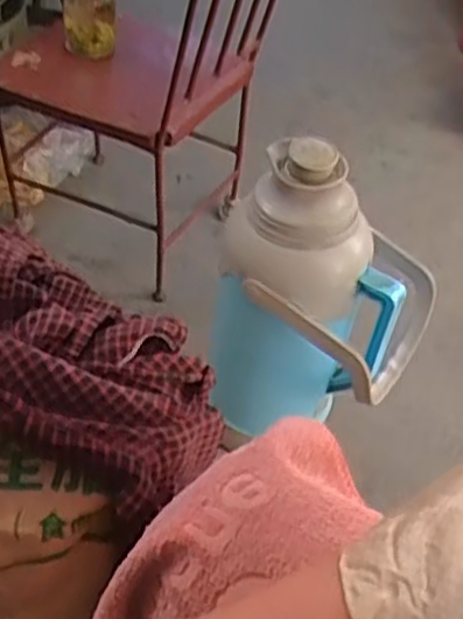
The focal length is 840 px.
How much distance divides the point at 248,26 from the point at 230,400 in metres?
0.50

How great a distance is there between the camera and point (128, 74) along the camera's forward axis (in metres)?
1.16

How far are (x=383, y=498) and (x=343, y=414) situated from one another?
12.2 centimetres

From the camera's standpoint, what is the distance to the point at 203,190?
1.40 meters

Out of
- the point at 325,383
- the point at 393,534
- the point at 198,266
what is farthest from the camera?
the point at 198,266

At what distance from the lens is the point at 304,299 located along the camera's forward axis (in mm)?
893

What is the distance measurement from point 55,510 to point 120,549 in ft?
0.27

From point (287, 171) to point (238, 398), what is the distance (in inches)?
12.03

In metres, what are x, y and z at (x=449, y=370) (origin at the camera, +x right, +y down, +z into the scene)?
(0.298, 0.086, 1.174)

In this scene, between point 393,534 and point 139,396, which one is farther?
point 139,396

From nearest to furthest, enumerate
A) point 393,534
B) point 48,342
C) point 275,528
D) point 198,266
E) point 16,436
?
point 393,534, point 275,528, point 16,436, point 48,342, point 198,266

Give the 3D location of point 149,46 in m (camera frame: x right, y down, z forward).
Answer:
(-0.116, -0.367, 1.213)

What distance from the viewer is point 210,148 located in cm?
132.8

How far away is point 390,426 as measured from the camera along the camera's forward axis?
1110 mm

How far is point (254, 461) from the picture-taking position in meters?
0.44

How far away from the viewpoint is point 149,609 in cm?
43.2

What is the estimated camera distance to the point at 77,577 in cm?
64.5

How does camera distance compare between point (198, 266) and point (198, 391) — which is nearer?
point (198, 391)

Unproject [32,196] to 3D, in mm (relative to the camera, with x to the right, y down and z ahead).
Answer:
(-310, -174, 1303)

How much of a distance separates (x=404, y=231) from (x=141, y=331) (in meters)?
0.81

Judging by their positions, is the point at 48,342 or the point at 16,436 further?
the point at 48,342

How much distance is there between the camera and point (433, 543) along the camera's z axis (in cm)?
30.7

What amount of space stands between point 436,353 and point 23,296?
0.67m
